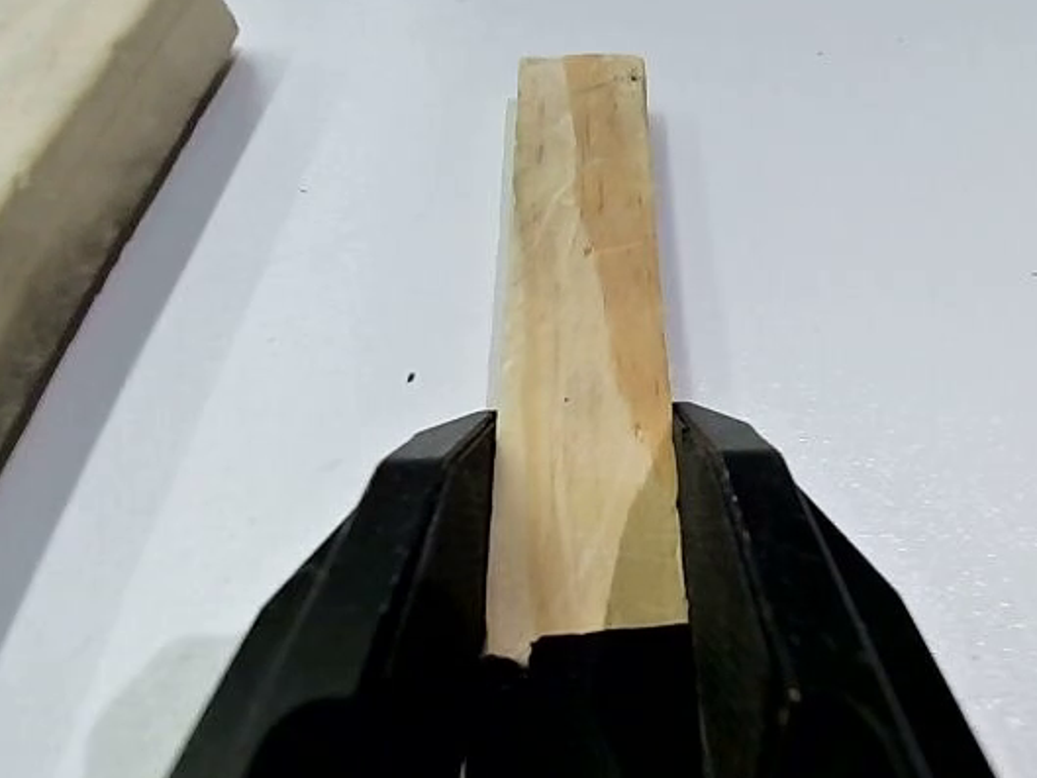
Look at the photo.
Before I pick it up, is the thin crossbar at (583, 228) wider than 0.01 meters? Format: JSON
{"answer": true}
